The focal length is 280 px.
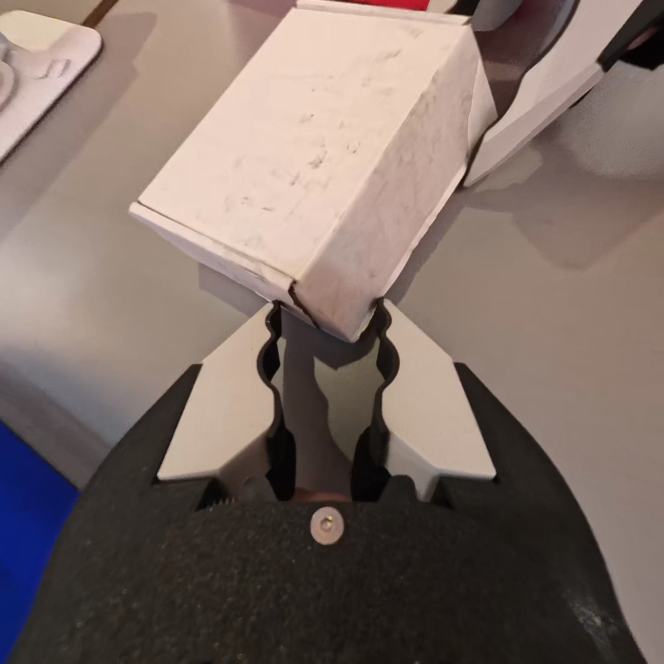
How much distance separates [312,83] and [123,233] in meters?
0.167

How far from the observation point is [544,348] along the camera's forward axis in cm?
14.8

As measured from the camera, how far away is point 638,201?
16.1 cm

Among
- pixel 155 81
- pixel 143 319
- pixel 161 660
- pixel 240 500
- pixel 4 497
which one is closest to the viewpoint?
pixel 161 660

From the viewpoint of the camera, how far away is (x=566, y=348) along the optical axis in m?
0.146

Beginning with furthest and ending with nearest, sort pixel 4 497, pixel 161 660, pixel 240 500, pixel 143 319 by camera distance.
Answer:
pixel 143 319 > pixel 4 497 > pixel 240 500 > pixel 161 660

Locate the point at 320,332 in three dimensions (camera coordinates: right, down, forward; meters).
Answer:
(-0.007, 0.001, 0.166)

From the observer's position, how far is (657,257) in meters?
0.152

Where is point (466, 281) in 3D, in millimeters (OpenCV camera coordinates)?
(79, -30, 163)

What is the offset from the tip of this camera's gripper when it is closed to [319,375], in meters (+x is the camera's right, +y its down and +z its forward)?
(-0.007, 0.039, 0.007)

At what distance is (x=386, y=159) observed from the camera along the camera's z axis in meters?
0.116

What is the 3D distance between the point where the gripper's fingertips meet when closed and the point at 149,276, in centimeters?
13.4

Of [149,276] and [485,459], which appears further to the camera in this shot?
[149,276]

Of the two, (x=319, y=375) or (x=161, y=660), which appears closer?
(x=161, y=660)

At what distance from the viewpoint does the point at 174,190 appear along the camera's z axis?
0.451 feet

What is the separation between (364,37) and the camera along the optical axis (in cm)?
13.7

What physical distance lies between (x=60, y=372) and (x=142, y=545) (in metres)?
0.194

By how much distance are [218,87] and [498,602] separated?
33.4cm

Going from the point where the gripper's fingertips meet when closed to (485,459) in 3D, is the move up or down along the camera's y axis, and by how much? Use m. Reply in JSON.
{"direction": "down", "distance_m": 0.044}

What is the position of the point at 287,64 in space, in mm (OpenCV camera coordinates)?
(-23, -140, 145)

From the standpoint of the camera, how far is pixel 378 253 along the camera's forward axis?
13.5cm

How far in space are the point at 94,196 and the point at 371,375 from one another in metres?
0.255

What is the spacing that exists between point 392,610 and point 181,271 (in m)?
0.204

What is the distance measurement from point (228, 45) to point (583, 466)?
1.303ft

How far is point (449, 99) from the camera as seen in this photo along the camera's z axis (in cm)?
12.9

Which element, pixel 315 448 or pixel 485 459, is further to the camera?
pixel 315 448

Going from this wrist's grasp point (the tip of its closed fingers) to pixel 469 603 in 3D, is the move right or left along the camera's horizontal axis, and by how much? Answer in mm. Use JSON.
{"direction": "right", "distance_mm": 20}
